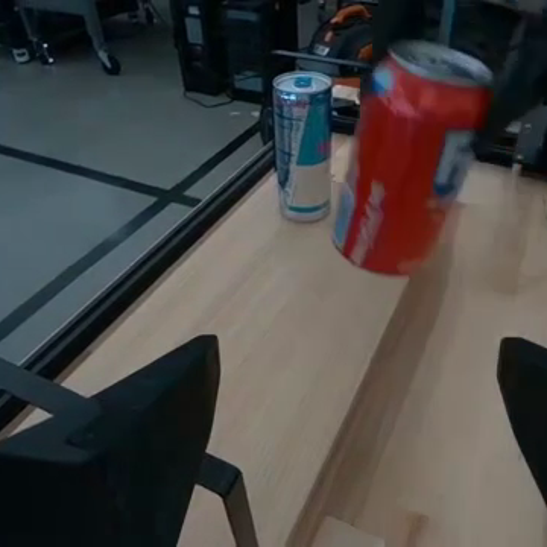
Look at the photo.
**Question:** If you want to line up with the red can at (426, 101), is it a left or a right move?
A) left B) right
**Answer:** B

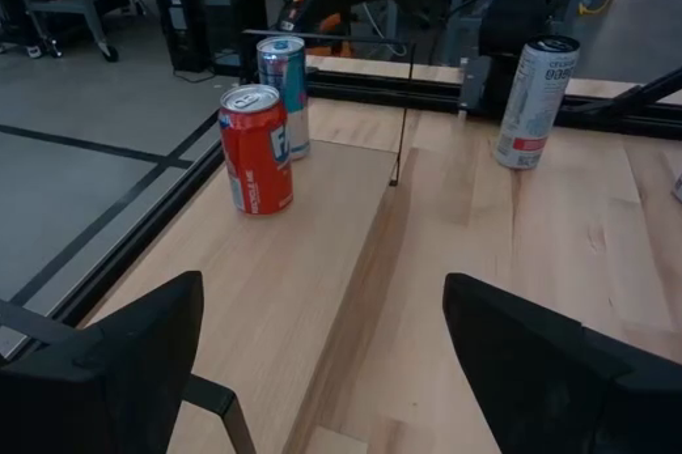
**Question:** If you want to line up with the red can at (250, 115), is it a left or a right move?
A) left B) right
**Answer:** A

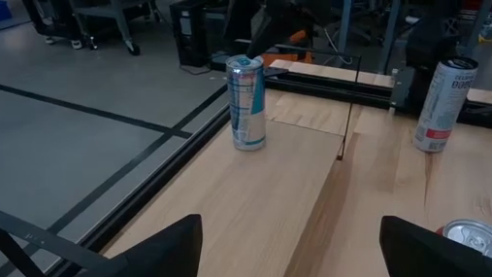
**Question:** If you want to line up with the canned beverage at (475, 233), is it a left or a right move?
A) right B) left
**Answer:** A

